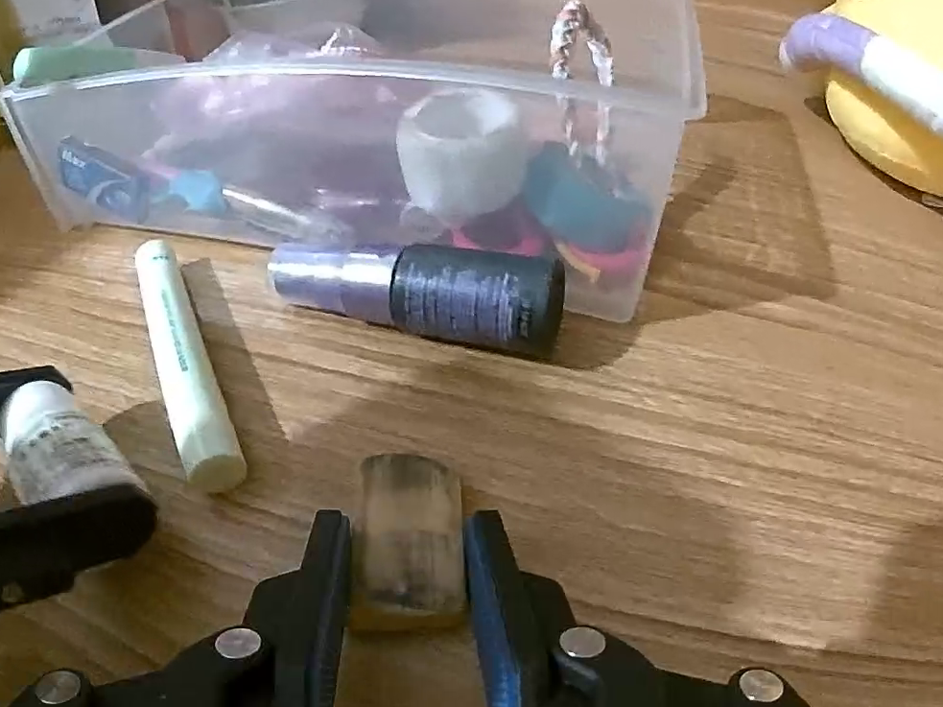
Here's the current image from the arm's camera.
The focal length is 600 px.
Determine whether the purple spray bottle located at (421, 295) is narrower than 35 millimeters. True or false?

True

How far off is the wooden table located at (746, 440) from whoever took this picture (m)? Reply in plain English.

The wooden table located at (746, 440) appears at a camera distance of 0.138 meters.

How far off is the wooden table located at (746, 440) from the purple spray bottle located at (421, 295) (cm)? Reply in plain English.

The straight-line distance between the purple spray bottle located at (421, 295) and the wooden table located at (746, 440) is 9.6 centimeters.

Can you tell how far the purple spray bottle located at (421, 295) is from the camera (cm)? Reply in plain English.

The purple spray bottle located at (421, 295) lies at roughly 15.6 centimeters from the camera.

